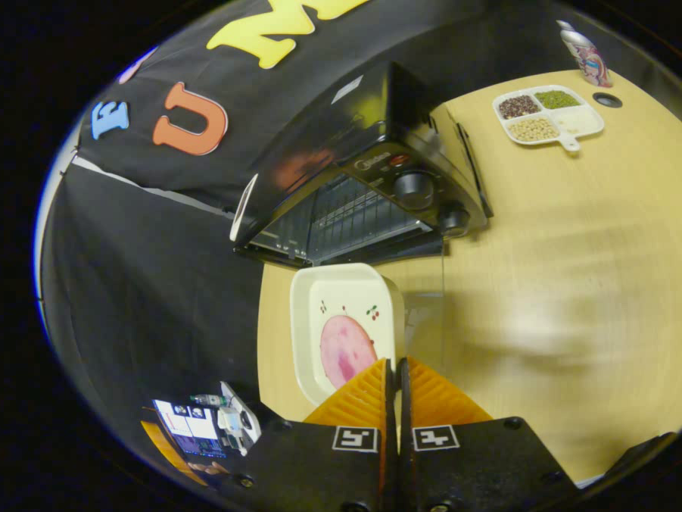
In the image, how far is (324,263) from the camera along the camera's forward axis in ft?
1.43

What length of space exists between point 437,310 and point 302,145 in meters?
0.29

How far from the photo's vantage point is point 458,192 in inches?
7.48

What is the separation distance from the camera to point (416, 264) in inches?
13.20

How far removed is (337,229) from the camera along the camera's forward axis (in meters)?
0.43

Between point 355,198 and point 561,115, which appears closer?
point 561,115

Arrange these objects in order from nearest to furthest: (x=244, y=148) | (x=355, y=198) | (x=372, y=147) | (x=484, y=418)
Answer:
(x=484, y=418) → (x=372, y=147) → (x=355, y=198) → (x=244, y=148)

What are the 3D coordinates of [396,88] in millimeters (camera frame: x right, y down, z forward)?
(39, -178, 173)

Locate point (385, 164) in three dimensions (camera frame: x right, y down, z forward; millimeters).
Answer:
(30, -78, 169)

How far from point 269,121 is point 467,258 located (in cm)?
57.1

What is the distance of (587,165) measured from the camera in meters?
0.16

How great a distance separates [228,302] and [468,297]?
1115mm

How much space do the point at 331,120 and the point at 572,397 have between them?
42.9cm

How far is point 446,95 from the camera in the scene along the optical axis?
40.1 centimetres

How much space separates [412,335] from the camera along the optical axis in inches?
12.10

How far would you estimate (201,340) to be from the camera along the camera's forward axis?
0.98 metres

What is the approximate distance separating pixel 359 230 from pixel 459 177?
21.4 cm

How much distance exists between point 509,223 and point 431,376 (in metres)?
0.24

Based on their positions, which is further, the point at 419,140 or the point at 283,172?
the point at 283,172

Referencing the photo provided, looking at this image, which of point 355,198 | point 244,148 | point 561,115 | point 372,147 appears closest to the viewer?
point 372,147

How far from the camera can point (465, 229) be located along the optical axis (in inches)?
8.65

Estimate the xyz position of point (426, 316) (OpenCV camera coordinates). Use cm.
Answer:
(11.1, 9.2, 29.9)
